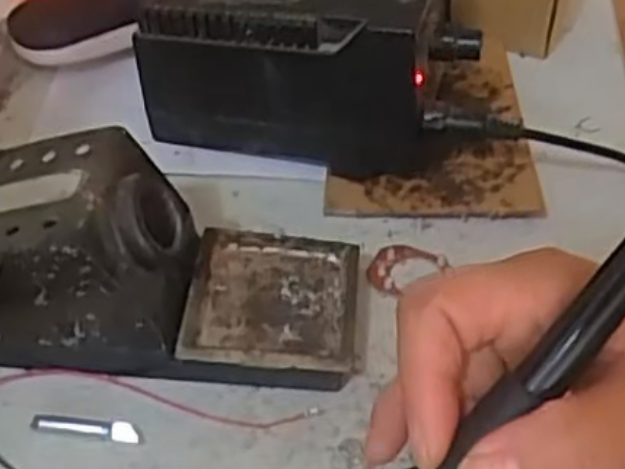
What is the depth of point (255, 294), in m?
0.362
